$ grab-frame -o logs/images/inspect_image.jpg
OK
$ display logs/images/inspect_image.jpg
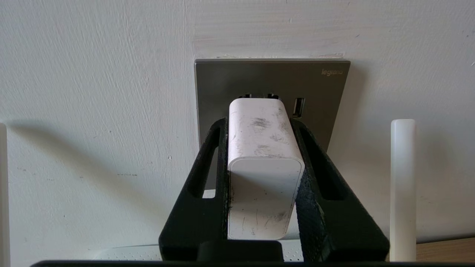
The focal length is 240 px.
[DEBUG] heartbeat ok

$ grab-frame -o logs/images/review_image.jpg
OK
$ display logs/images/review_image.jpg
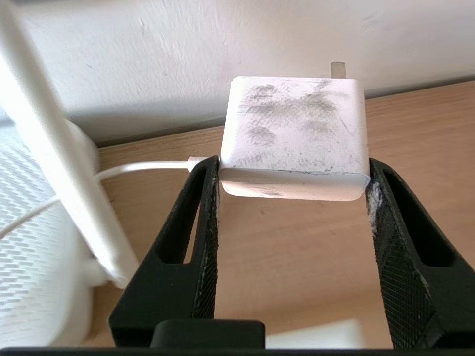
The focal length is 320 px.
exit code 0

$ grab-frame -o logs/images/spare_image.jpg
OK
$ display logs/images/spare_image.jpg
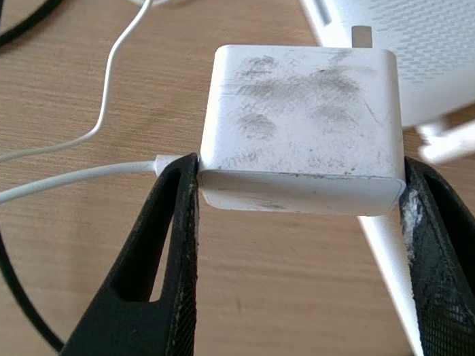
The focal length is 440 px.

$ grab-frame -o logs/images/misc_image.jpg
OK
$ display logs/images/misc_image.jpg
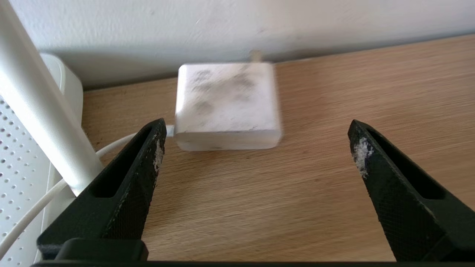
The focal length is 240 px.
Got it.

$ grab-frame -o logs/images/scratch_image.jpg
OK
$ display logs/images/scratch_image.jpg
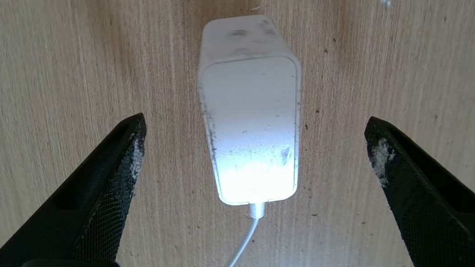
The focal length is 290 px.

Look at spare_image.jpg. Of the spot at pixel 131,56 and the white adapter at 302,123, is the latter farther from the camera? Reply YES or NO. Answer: NO
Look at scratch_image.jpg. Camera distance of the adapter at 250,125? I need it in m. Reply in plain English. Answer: Seen from the camera, the adapter at 250,125 lies at a depth of 0.086 m.
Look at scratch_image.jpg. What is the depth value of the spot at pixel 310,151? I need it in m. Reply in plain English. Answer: The spot at pixel 310,151 has a depth from the camera of 0.145 m.
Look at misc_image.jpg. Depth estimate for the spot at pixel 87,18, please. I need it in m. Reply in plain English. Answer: From where the picture was taken, the spot at pixel 87,18 is about 0.144 m away.
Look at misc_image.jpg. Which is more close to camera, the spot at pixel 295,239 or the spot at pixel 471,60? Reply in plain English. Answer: Between the spot at pixel 471,60 and the spot at pixel 295,239, the nearer to the camera turns out to be the spot at pixel 295,239.
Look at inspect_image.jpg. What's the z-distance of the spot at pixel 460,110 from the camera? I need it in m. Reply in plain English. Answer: The estimated depth of the spot at pixel 460,110 from the camera is 0.164 m.
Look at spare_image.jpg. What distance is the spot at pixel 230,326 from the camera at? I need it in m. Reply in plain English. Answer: The spot at pixel 230,326 sits 0.245 m from the camera.
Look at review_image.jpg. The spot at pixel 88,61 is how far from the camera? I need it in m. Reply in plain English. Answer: The estimated depth of the spot at pixel 88,61 from the camera is 0.200 m.
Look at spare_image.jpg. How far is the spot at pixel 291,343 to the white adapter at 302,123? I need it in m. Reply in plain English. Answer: As the crow flies, the spot at pixel 291,343 to the white adapter at 302,123 is 0.169 m.
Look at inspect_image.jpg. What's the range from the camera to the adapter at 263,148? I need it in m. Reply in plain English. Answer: The adapter at 263,148 sits 0.095 m from the camera.
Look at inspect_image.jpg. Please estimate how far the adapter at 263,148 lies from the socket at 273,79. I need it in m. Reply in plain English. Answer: In the real scene, the adapter at 263,148 and the socket at 273,79 are separated by 0.052 m, point to point.
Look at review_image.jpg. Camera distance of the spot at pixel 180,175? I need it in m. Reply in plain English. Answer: The image puts the spot at pixel 180,175 at a depth of 0.250 m.
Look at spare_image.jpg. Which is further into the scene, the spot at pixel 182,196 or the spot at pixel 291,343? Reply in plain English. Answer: Out of the spot at pixel 182,196 and the spot at pixel 291,343, the one further from the camera is the spot at pixel 291,343.
